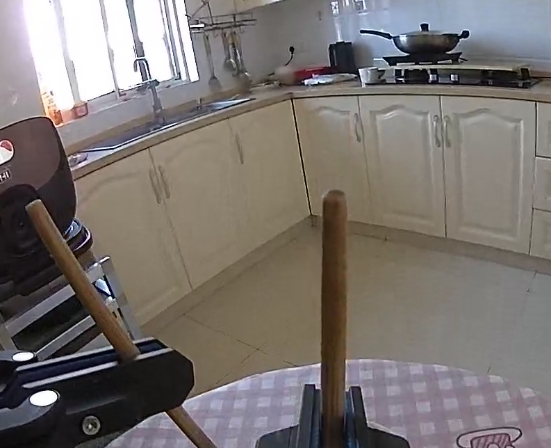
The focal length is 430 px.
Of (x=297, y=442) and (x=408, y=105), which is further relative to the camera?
(x=408, y=105)

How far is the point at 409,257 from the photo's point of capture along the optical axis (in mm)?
1916

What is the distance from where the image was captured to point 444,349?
52.14 inches

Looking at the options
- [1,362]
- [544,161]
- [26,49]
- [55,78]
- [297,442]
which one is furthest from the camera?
[55,78]

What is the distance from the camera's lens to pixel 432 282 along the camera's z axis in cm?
169.3

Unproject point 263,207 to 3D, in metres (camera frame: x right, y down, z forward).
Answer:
(-0.059, -0.082, 2.136)

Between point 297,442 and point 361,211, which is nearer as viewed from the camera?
point 297,442

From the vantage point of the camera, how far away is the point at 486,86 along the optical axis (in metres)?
1.541

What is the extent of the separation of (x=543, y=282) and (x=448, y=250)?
48.8 centimetres

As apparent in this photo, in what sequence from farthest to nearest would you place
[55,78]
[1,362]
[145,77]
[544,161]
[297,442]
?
[145,77]
[55,78]
[544,161]
[1,362]
[297,442]

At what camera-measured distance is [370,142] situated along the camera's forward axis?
6.449 feet

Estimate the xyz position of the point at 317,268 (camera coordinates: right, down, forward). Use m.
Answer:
(0.197, 0.205, 1.995)

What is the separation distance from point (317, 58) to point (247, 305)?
1627 millimetres

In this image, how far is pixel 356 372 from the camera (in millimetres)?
384

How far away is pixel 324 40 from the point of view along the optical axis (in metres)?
2.497

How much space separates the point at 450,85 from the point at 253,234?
115.1 cm

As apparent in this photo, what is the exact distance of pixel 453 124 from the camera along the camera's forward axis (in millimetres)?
1639

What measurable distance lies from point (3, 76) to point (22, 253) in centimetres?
133.7

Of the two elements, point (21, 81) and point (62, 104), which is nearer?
point (21, 81)

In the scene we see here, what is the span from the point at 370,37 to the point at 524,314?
171.1 cm

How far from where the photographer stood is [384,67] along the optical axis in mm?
1918

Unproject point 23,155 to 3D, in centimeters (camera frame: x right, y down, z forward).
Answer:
(-48.9, -14.9, 72.5)

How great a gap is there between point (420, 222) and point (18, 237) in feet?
5.589
